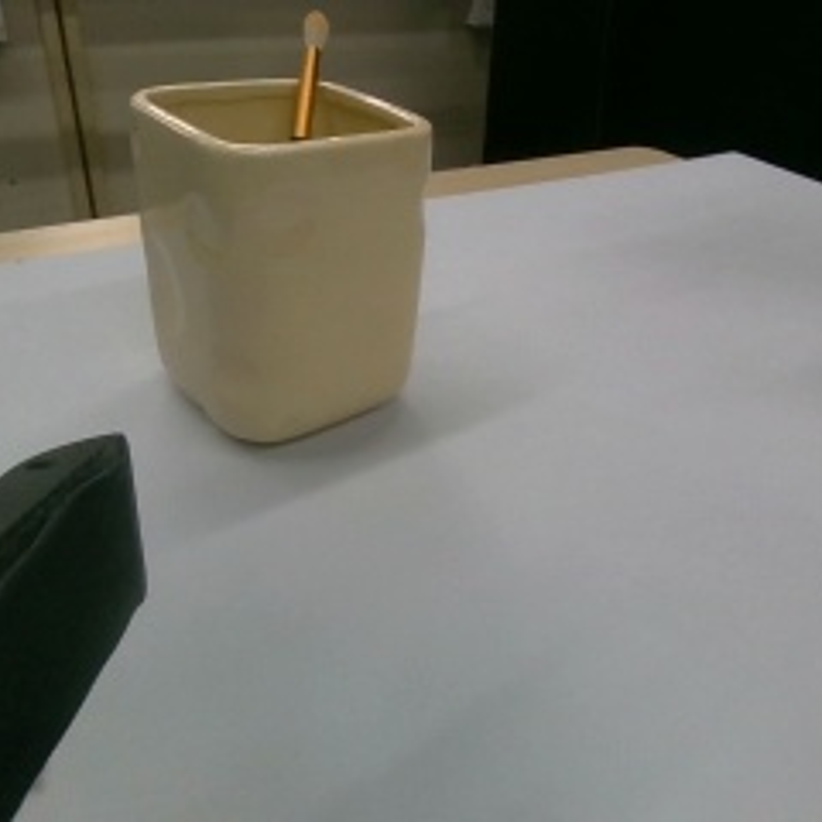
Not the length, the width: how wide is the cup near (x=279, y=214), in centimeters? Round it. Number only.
10

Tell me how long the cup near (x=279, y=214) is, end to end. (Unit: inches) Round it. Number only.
5

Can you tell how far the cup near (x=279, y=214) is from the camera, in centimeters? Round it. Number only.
22

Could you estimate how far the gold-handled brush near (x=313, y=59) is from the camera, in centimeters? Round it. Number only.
28

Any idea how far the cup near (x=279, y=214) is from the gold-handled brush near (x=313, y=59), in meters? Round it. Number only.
0.10

